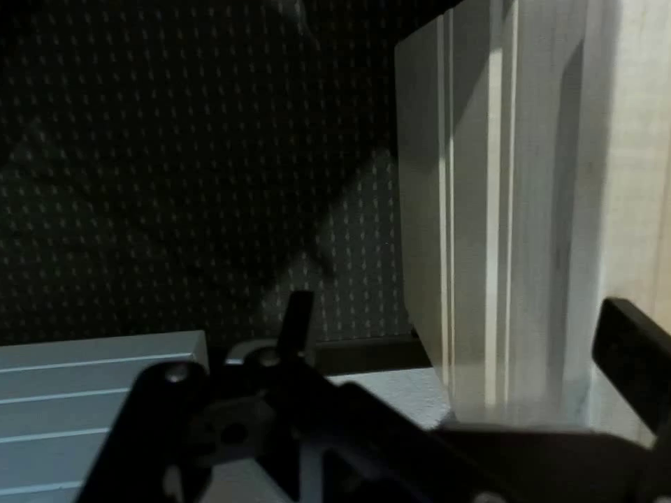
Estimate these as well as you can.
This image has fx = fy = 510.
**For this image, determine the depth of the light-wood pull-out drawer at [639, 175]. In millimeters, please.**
Approximately 188 millimeters.

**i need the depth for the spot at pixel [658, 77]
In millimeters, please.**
Approximately 173 millimeters.

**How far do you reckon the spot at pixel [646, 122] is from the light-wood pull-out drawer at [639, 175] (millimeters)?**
Approximately 19 millimeters.

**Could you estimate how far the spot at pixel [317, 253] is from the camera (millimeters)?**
Approximately 881 millimeters.

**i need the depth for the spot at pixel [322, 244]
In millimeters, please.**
Approximately 877 millimeters.

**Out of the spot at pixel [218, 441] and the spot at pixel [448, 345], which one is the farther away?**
The spot at pixel [448, 345].

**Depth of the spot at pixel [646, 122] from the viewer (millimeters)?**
Approximately 182 millimeters.

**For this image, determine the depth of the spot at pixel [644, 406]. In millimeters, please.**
Approximately 129 millimeters.

